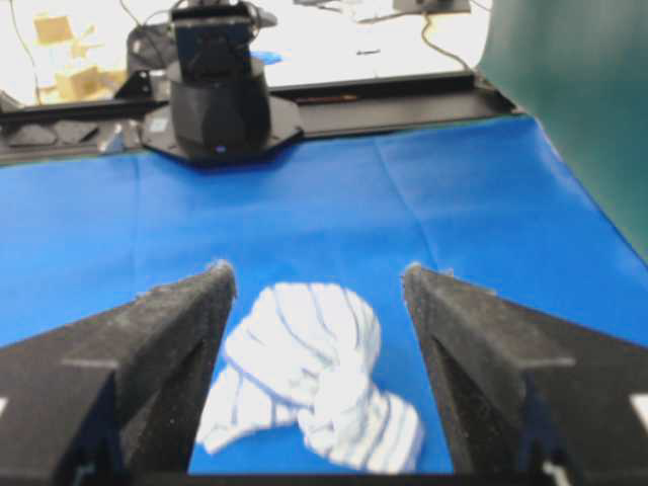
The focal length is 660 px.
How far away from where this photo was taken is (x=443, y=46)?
1.236m

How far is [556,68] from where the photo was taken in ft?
2.512

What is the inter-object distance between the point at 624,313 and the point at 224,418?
338 mm

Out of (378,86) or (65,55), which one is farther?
(65,55)

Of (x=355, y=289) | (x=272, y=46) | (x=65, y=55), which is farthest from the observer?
(x=65, y=55)

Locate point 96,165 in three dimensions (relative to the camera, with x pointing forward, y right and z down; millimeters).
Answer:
(780, -265, -104)

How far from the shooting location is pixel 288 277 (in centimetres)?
59.8

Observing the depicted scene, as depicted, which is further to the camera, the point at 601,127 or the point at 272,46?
the point at 272,46

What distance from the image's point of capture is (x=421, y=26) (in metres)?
1.345

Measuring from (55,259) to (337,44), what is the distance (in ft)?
2.616

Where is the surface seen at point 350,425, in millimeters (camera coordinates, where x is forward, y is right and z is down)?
(427, 20, 112)

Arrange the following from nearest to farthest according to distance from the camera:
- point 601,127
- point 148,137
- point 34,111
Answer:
point 601,127
point 148,137
point 34,111

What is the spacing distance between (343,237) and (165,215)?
191 mm

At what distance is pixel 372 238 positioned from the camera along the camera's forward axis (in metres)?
0.644

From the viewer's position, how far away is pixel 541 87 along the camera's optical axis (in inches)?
31.71

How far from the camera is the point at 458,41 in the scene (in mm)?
1259

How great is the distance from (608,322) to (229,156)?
437mm

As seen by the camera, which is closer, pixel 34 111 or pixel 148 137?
pixel 148 137

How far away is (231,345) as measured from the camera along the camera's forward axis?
458mm

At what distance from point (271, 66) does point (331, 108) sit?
0.913 ft

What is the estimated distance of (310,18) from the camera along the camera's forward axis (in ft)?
4.624

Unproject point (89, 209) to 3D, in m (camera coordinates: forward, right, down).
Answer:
(0.702, -0.246, -0.047)

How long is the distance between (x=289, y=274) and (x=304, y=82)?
570mm
